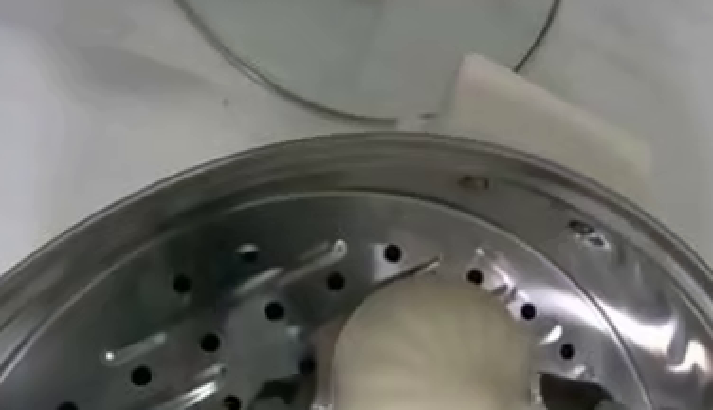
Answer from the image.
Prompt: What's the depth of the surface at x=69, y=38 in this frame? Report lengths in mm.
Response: 371mm

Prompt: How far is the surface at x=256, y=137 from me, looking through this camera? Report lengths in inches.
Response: 15.1in

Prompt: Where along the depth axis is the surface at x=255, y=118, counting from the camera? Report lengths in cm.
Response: 38.6cm

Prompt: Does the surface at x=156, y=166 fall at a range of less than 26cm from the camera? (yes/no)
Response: no

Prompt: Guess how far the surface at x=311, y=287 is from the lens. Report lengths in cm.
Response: 22.9cm

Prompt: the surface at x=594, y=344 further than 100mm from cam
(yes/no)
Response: yes

